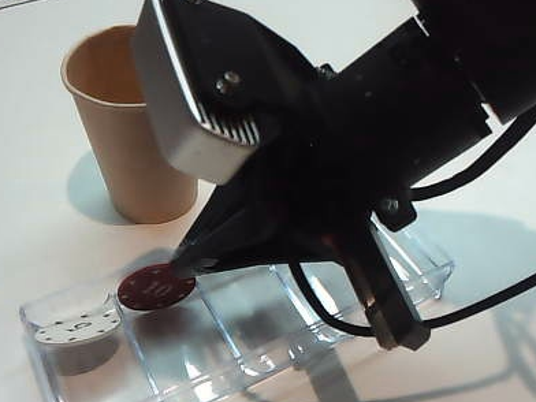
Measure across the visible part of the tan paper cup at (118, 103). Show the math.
Actual size ≈ 10.9 cm
Edges: (91, 35), (166, 222)
Size in the image = √((166 - 91)² + (222 - 35)²) = 201 px
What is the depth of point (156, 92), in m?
0.190
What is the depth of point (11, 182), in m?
0.381
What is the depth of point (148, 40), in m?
0.192
